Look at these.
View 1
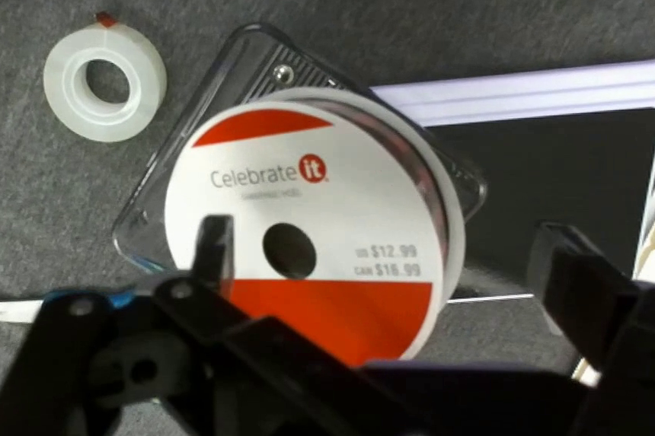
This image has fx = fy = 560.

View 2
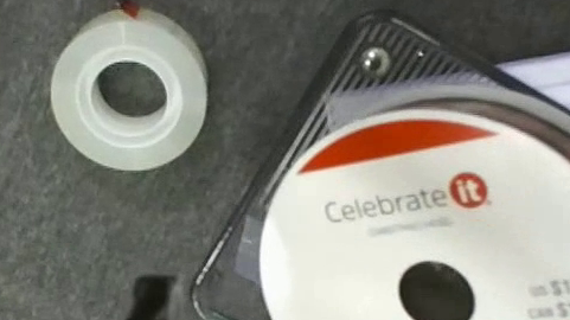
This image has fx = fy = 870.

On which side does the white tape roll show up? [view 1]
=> Left.
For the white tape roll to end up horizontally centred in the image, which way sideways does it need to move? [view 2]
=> Right.
